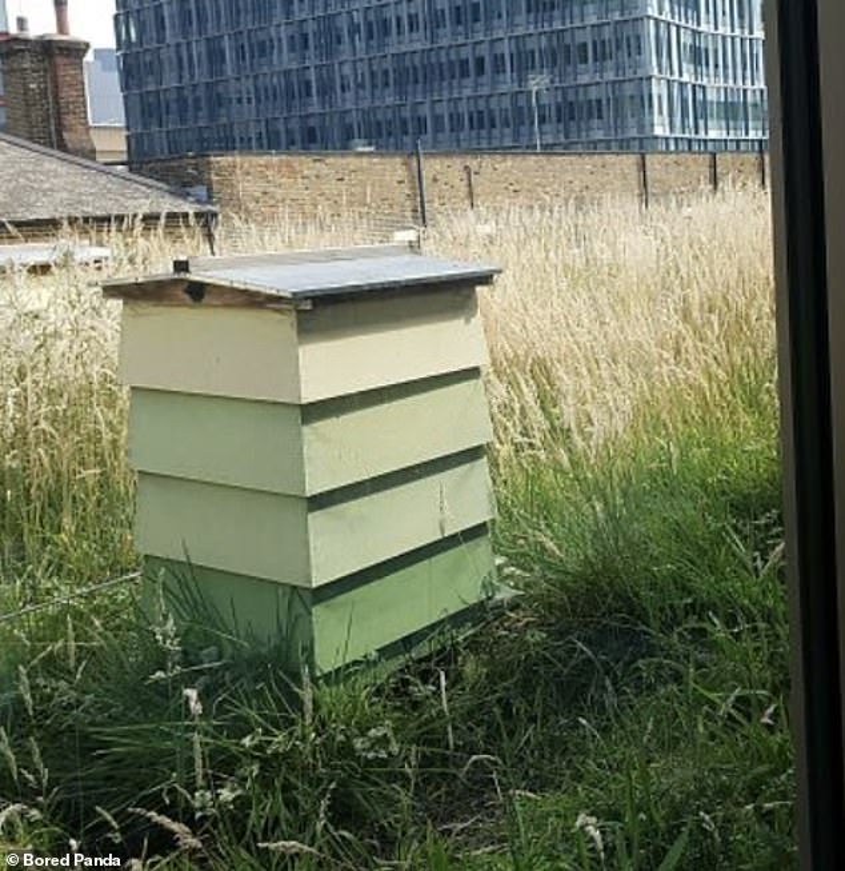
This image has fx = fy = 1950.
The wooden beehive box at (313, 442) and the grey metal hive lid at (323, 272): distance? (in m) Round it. 0.32 meters
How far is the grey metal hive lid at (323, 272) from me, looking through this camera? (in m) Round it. 3.74 meters
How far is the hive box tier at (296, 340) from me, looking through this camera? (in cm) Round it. 370 centimeters
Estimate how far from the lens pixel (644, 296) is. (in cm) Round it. 380 centimeters
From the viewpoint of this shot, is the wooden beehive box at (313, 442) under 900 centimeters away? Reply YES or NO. YES
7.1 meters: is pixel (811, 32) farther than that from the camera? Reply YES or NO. NO
